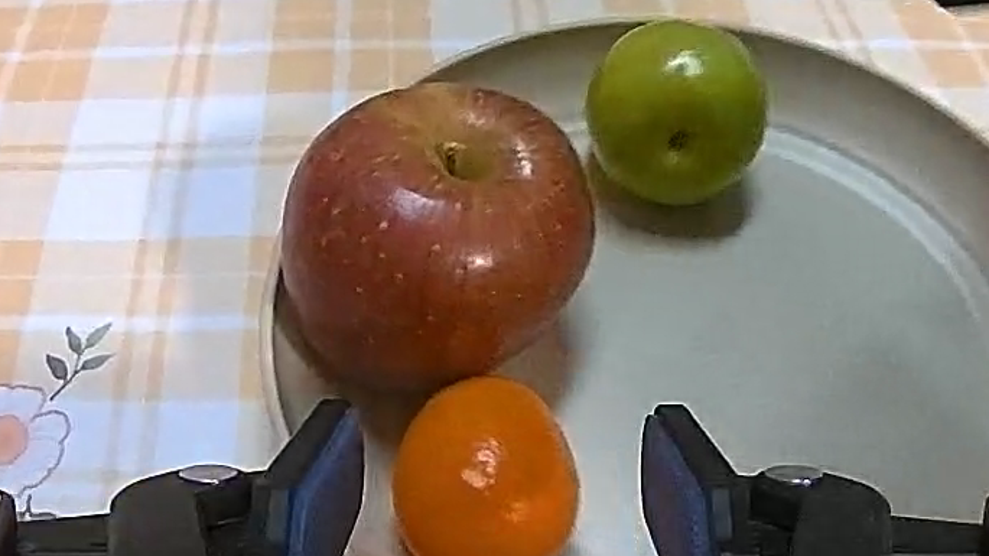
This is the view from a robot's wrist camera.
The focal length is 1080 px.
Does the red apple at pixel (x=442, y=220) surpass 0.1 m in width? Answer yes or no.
No.
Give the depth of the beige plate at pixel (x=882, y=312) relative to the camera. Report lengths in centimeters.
25.7 cm.
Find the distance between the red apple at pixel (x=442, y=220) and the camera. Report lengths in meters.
0.203 m.
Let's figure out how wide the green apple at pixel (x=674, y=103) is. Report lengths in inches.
1.7 in.
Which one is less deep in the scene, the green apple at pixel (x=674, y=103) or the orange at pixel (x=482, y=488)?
The orange.
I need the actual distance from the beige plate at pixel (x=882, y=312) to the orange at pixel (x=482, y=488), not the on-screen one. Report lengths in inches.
4.8 in.
